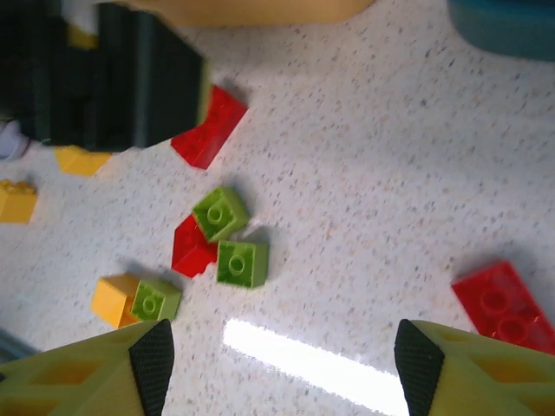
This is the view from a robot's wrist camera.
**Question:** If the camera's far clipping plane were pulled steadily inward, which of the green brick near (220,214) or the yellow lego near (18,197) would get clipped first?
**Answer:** the yellow lego

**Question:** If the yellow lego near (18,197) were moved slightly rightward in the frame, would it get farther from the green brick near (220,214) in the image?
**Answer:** no

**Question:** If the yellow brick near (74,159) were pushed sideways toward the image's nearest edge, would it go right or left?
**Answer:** left

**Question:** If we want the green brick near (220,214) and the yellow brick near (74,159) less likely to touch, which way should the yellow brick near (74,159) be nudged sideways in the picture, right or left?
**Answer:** left

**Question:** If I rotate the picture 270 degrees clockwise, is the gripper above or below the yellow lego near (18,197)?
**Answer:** above

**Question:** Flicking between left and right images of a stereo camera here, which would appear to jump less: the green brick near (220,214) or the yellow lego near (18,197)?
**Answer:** the yellow lego

